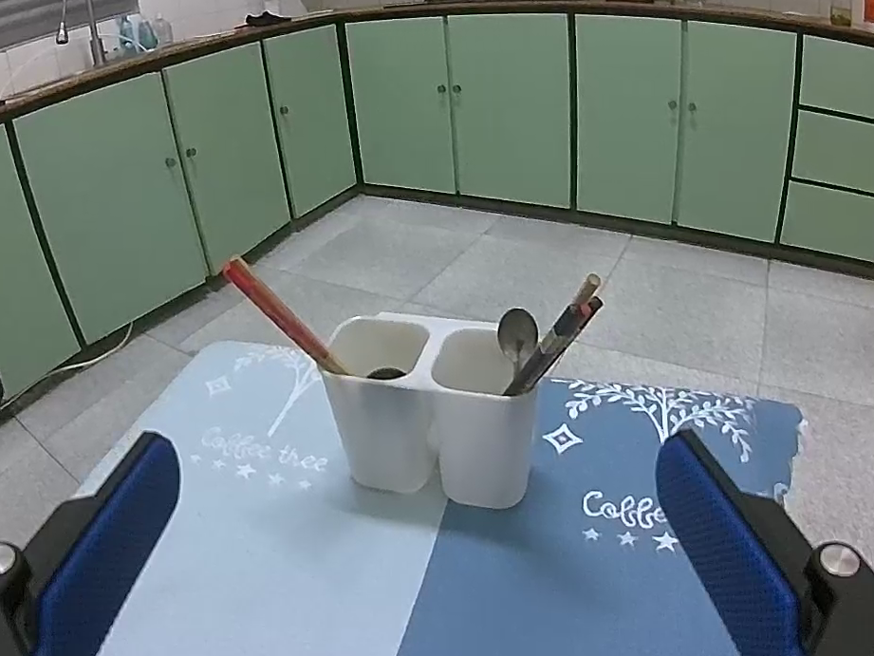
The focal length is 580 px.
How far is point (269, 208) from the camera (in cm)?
204.2
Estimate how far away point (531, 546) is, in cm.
38.3
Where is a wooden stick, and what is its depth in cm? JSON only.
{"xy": [234, 271], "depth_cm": 34.6}
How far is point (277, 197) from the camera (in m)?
2.067
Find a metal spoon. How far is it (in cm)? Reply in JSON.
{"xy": [519, 330], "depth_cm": 39.9}
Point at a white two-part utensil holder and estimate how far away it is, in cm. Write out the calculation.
Pixel: (451, 421)
Edge pixels: (328, 394), (535, 421)
Size in pixels = √((535 - 328)² + (421 - 394)²) = 209 px
Physical size ≈ 14.3 cm
Depth = focal length · physical size / size in pixels = 580 · 14.3 / 209 = 39.7 cm
